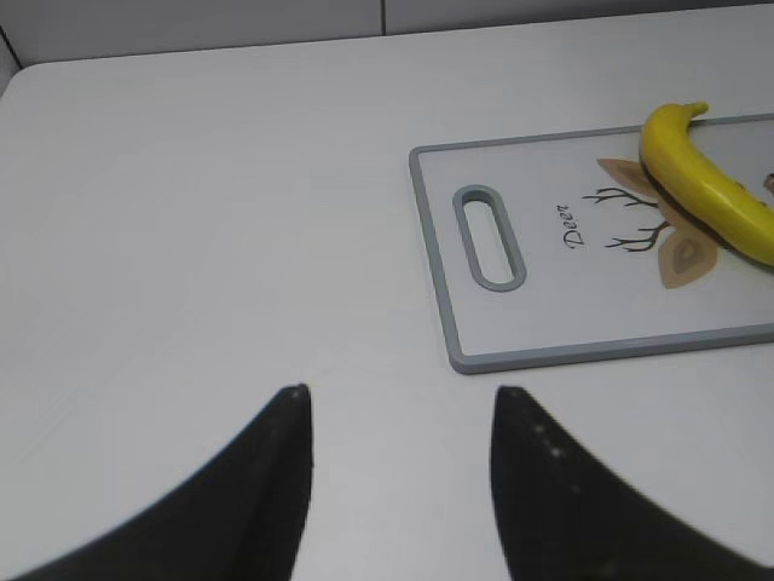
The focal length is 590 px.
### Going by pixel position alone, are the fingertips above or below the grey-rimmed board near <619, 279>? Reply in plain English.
The fingertips appear below the grey-rimmed board near <619, 279> in the picture.

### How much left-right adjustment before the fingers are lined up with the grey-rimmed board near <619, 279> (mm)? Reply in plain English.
With respect to the gripper tips, the lateral displacement of the grey-rimmed board near <619, 279> is 159 mm to the right.

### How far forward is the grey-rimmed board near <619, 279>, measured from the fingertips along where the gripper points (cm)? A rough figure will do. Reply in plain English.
Along the tool axis, the grey-rimmed board near <619, 279> sits beyond the tool tip by 30 cm.

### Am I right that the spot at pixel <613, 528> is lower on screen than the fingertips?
Yes.

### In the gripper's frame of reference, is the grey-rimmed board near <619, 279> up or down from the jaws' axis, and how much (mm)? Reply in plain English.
The TCP, moving up or down in the gripper's frame to center on the grey-rimmed board near <619, 279>, needs to go 81 mm down.

